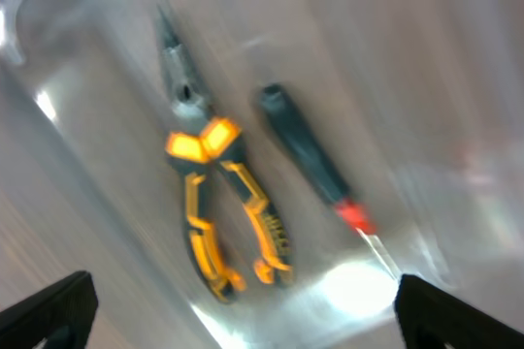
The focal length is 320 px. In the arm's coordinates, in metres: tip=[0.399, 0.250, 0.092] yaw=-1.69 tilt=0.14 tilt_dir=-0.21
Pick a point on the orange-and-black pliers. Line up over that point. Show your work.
Orange-and-black pliers: pixel (205, 144)
Spot straight below the gripper: (245, 198)
Offset right in the image ≈ -0.021 m
Offset up in the image ≈ 0.029 m
Image right, in the arm's axes = (cos(yaw), sin(yaw)) = (cos(-1.69), sin(-1.69)) = (-0.119, -0.993)
Image up, in the arm's axes = (-sin(yaw), cos(yaw)) = (0.993, -0.119)
Move = offset right × image right + offset up × image up = -0.021 × (-0.119, -0.993) + 0.029 × (0.993, -0.119) = (0.031, 0.017) m
Target = tip + move = (0.399, 0.250) + (0.031, 0.017) = (0.430, 0.267) m
Length of the move = √(0.031² + 0.017²) = 0.035 m
Lined up before moving (within 0.02 m)? 0.035 ≥ 0.02, so no
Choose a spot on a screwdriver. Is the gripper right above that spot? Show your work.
Screwdriver: pixel (278, 107)
Spot straight below the gripper: (245, 198)
Offset right in the image ≈ 0.017 m
Offset up in the image ≈ 0.047 m
Image right, in the arm's axes = (cos(yaw), sin(yaw)) = (cos(-1.69), sin(-1.69)) = (-0.119, -0.993)
Image up, in the arm's axes = (-sin(yaw), cos(yaw)) = (0.993, -0.119)
Move = offset right × image right + offset up × image up = 0.017 × (-0.119, -0.993) + 0.047 × (0.993, -0.119) = (0.045, -0.022) m
Target = tip + move = (0.399, 0.250) + (0.045, -0.022) = (0.444, 0.228) m
Length of the move = √(0.045² + (-0.022)²) = 0.050 m
Lined up (within 0.02 m)? 0.050 ≥ 0.02, so no
